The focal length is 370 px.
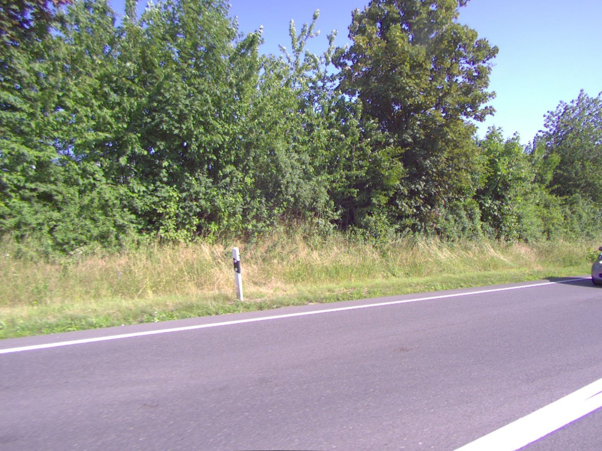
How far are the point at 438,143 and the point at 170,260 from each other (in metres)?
11.4

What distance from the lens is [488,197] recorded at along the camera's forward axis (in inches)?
736

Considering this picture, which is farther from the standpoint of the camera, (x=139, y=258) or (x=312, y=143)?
(x=312, y=143)

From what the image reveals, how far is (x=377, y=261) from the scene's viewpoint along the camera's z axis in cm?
1241

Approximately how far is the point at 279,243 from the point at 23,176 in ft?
22.3

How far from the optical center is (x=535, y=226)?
21.8 meters

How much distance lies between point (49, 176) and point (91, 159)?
1095mm

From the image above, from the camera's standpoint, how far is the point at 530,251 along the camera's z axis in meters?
20.1

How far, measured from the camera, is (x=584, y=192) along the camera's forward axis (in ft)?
95.5

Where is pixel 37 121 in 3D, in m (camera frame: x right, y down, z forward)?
(-7.18, -2.72, 9.71)

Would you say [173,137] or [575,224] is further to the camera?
[575,224]

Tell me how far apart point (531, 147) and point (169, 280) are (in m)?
26.2

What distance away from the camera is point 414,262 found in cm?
1285

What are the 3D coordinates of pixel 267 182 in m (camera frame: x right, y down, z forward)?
(-1.11, -1.35, 12.08)

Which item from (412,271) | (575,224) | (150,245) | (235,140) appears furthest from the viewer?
(575,224)

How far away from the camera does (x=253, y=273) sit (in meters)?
9.58

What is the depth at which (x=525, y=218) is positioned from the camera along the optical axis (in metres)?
20.1

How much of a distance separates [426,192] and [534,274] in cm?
514

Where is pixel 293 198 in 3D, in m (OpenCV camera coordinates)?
(-0.26, -0.84, 11.80)

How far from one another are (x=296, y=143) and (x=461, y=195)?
8.29 metres

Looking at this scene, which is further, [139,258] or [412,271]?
[412,271]

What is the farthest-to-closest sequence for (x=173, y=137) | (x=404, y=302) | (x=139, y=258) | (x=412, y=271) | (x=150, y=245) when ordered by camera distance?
(x=412, y=271)
(x=173, y=137)
(x=150, y=245)
(x=139, y=258)
(x=404, y=302)

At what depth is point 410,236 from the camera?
47.9 ft
